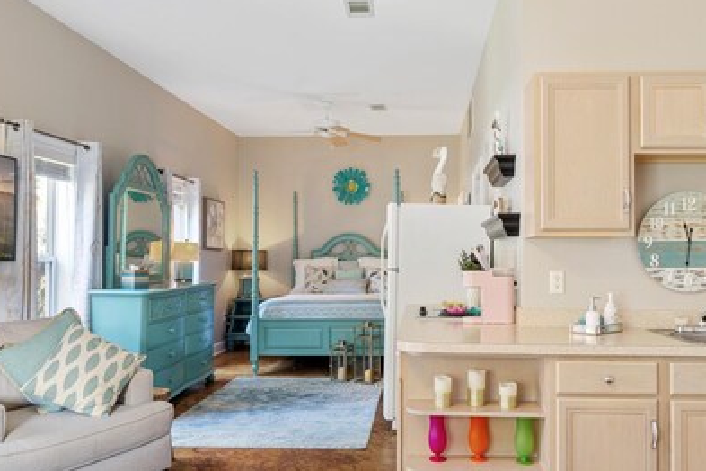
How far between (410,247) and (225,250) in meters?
4.01

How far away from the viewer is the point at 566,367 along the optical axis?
7.26ft

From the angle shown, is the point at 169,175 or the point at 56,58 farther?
the point at 169,175

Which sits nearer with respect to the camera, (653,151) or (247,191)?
(653,151)

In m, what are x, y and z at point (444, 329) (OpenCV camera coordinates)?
(0.43, 0.44, 2.66)

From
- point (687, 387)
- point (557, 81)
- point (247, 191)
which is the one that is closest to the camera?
point (687, 387)

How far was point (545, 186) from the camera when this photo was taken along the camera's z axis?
2.56 m

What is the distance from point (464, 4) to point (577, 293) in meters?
2.15

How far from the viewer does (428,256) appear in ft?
13.6

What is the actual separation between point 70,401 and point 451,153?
5.80m

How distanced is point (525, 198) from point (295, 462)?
2102 mm

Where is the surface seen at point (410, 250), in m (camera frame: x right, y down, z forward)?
(0.42, 0.11, 4.16)

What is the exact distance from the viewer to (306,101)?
20.4ft

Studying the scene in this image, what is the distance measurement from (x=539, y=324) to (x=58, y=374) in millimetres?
2335

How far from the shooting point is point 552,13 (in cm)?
283

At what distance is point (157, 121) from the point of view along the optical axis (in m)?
5.83

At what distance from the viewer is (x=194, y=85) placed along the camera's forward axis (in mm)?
5806

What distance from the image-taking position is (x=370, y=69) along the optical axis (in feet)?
17.0

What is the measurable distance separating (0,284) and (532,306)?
123 inches

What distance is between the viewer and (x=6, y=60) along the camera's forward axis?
385cm

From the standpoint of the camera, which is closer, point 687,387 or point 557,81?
point 687,387

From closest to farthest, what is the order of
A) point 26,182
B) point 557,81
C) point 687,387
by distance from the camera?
point 687,387, point 557,81, point 26,182

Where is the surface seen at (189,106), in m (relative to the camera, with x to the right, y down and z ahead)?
(-1.74, -1.38, 6.56)
